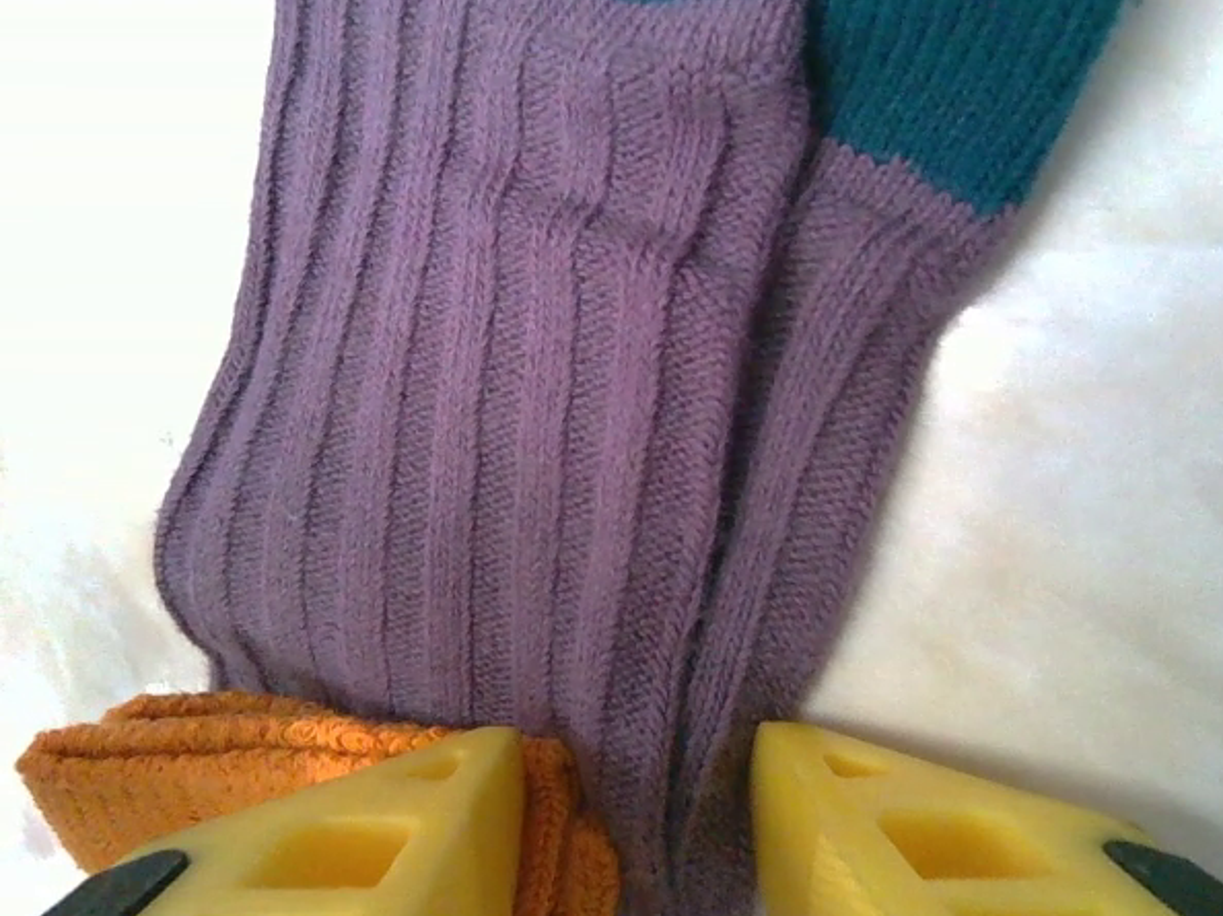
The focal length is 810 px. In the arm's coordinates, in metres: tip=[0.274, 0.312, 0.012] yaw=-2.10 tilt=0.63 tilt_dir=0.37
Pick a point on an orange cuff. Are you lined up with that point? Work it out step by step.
Orange cuff: pixel (167, 762)
Spot straight below the gripper: (664, 767)
Error right in the picture ~ -0.057 m
Error up in the picture ~ -0.002 m
Picture right, in the arm's axes = (cos(yaw), sin(yaw)) = (cos(-2.10), sin(-2.10)) = (-0.505, -0.863)
Picture up, in the arm's axes = (-sin(yaw), cos(yaw)) = (0.863, -0.505)
Move = error right * picture right + error up * picture up = -0.057 * (-0.505, -0.863) + (-0.002) * (0.863, -0.505) = (0.027, 0.050) m
Target = tip + move = (0.274, 0.312) + (0.027, 0.050) = (0.301, 0.362) m
Length of the move = sqrt(0.027**2 + 0.050**2) = 0.057 m
Lined up (within 0.02 m)? 0.057 >= 0.02, so no
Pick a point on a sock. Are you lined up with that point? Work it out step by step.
Sock: pixel (441, 509)
Spot straight below the gripper: (664, 767)
Error right in the picture ~ -0.029 m
Error up in the picture ~ 0.029 m
Picture right, in the arm's axes = (cos(yaw), sin(yaw)) = (cos(-2.10), sin(-2.10)) = (-0.505, -0.863)
Picture up, in the arm's axes = (-sin(yaw), cos(yaw)) = (0.863, -0.505)
Move = error right * picture right + error up * picture up = -0.029 * (-0.505, -0.863) + 0.029 * (0.863, -0.505) = (0.040, 0.010) m
Target = tip + move = (0.274, 0.312) + (0.040, 0.010) = (0.314, 0.322) m
Length of the move = sqrt(0.040**2 + 0.010**2) = 0.041 m
Lined up (within 0.02 m)? 0.041 >= 0.02, so no
